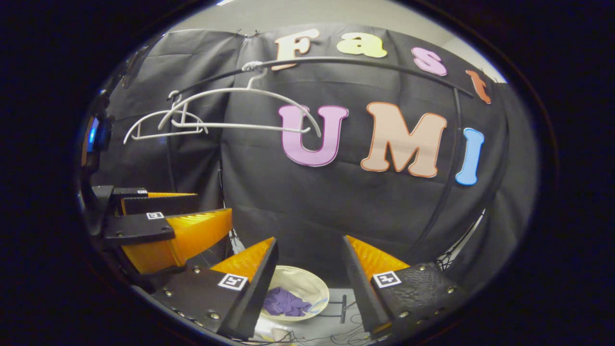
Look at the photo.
Less than 20 cm from the camera: is that where the spot at pixel (399, 105) is?
1: Yes 2: No
-> 2
Judging from the image, how far is the spot at pixel (287, 122) from the spot at pixel (425, 191)?
1: 146 cm 2: 70 cm
-> 2
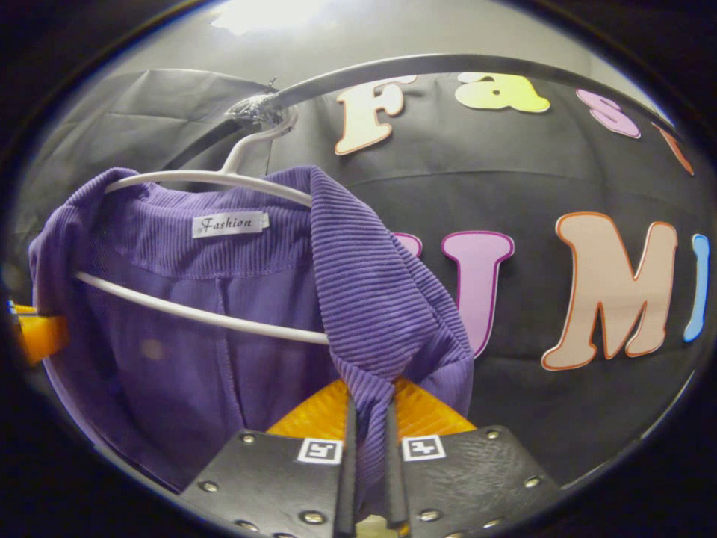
Less than 6.3 cm from the camera: is that where the spot at pixel (267, 137) is?
1: Yes 2: No
-> 2
Judging from the image, how far is the spot at pixel (514, 330) from the spot at pixel (485, 314)?
1: 10 cm 2: 6 cm 3: 4 cm 4: 2 cm
-> 2
